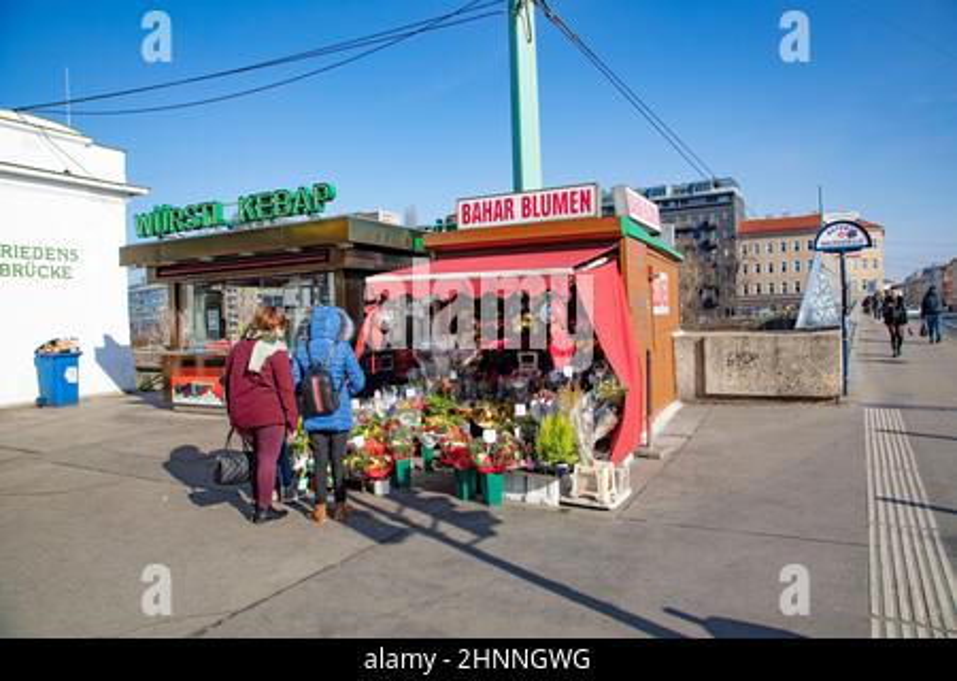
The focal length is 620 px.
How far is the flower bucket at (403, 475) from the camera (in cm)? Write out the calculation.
Opposite edges: (404, 458), (400, 489)
Physical size ~ 31.1 cm
Size in pixels = sqrt((404 - 400)**2 + (489 - 458)**2) = 31 px
Depth = focal length * physical size / size in pixels = 620 * 31.1 / 31 = 622.0 cm
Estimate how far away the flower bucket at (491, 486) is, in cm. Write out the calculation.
Opposite edges: (491, 471), (491, 506)
Physical size ~ 32.1 cm
Size in pixels = 506 - 471 = 35 px
Depth = focal length * physical size / size in pixels = 620 * 32.1 / 35 = 568.6 cm
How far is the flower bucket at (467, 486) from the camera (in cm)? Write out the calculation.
Opposite edges: (465, 468), (465, 500)
Physical size ~ 29.7 cm
Size in pixels = 500 - 468 = 32 px
Depth = focal length * physical size / size in pixels = 620 * 29.7 / 32 = 575.4 cm
